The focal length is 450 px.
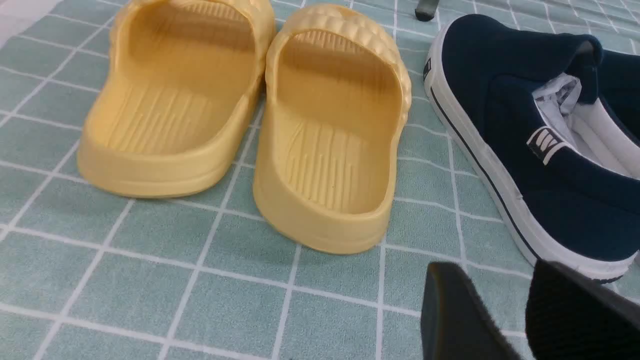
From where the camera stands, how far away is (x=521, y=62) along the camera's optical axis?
0.32 m

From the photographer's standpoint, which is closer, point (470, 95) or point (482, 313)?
point (482, 313)

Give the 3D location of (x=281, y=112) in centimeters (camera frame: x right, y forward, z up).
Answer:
(-2.7, 30.0, 4.8)

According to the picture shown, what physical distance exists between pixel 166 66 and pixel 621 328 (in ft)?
1.02

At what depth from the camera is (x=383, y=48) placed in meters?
0.29

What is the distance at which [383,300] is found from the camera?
239mm

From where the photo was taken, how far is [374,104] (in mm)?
338

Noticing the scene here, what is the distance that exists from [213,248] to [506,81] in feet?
0.74

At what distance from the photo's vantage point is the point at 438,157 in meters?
0.33

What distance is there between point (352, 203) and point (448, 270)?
15.5 cm

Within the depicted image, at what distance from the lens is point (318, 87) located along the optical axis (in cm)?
34.3

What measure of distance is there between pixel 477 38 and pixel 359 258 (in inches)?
8.56

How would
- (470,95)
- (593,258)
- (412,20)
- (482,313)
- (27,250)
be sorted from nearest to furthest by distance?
(482,313) < (27,250) < (593,258) < (470,95) < (412,20)

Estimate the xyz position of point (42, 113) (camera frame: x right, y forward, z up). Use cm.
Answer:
(-17.8, 28.9, 4.6)

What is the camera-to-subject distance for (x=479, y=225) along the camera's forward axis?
29.0cm

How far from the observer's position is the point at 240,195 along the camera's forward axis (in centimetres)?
27.2

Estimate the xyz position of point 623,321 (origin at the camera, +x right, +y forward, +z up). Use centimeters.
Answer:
(6.1, 9.1, -2.7)

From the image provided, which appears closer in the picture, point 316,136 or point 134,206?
point 134,206

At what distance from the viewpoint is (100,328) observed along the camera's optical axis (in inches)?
8.03

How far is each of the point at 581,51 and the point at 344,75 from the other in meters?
0.17

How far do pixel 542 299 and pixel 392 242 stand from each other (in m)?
0.16

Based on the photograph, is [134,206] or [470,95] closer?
[134,206]

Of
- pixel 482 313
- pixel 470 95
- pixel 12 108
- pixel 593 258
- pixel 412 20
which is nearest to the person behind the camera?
pixel 482 313
